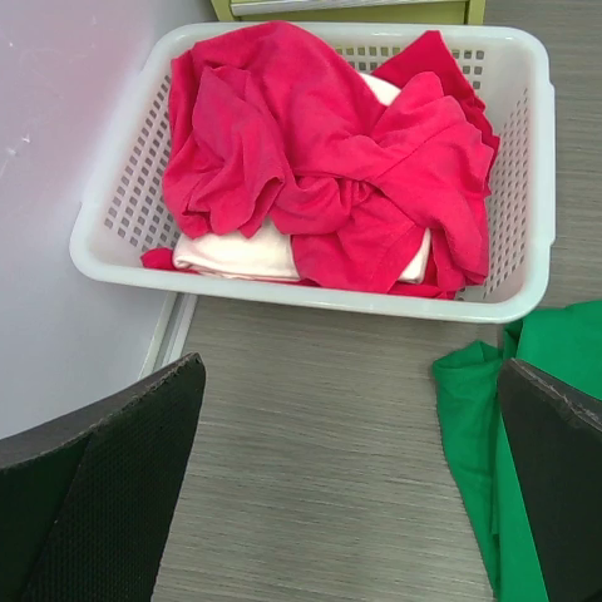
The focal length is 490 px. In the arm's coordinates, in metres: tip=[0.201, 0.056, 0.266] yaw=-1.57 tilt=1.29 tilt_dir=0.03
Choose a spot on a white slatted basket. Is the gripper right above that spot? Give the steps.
White slatted basket: pixel (123, 218)
Spot straight below the gripper: (393, 458)
Offset right in the picture ≈ -0.215 m
Offset up in the picture ≈ 0.187 m
Picture right, in the arm's axes = (cos(yaw), sin(yaw)) = (cos(-1.57), sin(-1.57)) = (0.001, -1.000)
Picture up, in the arm's axes = (-sin(yaw), cos(yaw)) = (1.000, 0.001)
Move = offset right × picture right + offset up × picture up = -0.215 × (0.001, -1.000) + 0.187 × (1.000, 0.001) = (0.187, 0.215) m
Target = tip + move = (0.201, 0.056) + (0.187, 0.215) = (0.388, 0.271) m
Length of the move = √(0.187² + 0.215²) = 0.285 m
Lined up (within 0.02 m)? 0.285 ≥ 0.02, so no
